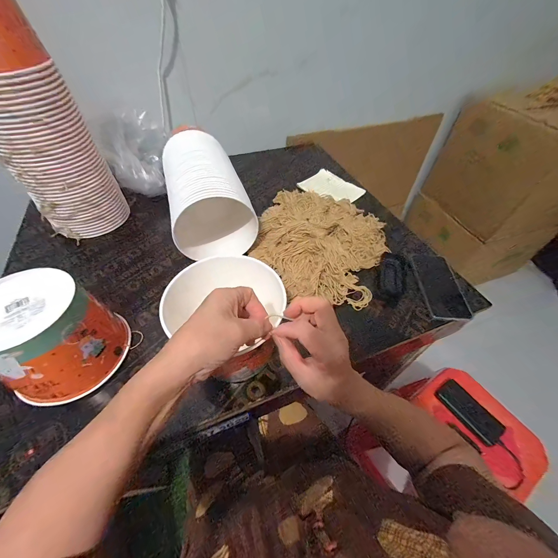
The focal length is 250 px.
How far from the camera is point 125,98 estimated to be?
0.651 m

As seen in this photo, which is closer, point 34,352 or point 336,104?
point 34,352

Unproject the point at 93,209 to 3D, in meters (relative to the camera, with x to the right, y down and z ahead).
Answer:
(-0.409, -0.154, 0.556)

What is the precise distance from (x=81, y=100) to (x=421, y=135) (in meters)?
0.829

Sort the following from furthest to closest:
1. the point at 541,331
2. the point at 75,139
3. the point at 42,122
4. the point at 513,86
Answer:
the point at 541,331, the point at 75,139, the point at 42,122, the point at 513,86

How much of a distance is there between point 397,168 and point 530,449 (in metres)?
0.810

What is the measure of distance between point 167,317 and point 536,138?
707 millimetres

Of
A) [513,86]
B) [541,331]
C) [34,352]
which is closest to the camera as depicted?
[34,352]

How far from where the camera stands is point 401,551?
0.203 m

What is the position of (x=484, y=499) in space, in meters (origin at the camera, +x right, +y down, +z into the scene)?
(0.201, 0.216, 0.247)

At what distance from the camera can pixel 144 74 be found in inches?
25.20

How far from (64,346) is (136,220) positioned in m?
0.404

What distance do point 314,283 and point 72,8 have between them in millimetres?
753

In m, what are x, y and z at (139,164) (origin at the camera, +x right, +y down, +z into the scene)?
(-0.341, -0.280, 0.617)

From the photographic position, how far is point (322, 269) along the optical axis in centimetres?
50.8

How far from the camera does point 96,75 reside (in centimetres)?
59.8

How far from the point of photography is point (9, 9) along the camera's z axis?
0.371 meters

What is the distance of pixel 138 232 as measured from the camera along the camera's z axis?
2.000 feet

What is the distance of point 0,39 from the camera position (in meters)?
0.363

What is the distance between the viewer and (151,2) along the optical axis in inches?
22.12

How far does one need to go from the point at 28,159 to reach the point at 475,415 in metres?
1.135

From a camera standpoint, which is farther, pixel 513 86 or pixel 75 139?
pixel 75 139

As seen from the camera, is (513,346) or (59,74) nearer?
(59,74)
